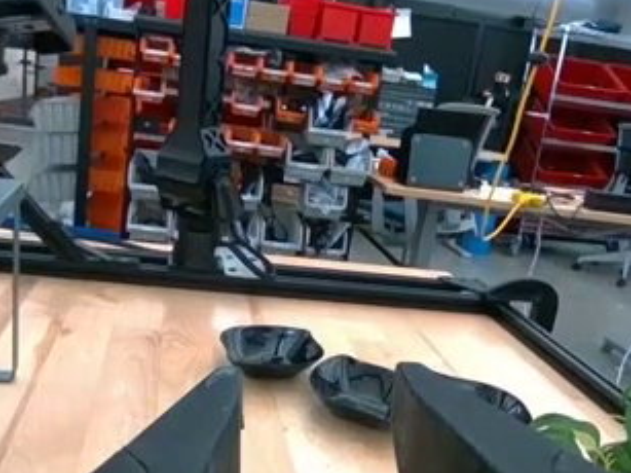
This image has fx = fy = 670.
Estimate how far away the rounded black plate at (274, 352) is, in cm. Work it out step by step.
Real size ≈ 8.3 cm
Edge pixels: (227, 351), (321, 351)
Size in pixels = 321 − 227 = 94 px
Distance from the camera = focal length × real size / size in pixels = 670 × 8.3 / 94 = 59.2 cm
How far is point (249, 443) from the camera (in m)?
0.470
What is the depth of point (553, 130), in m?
3.437
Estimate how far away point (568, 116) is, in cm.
353.6
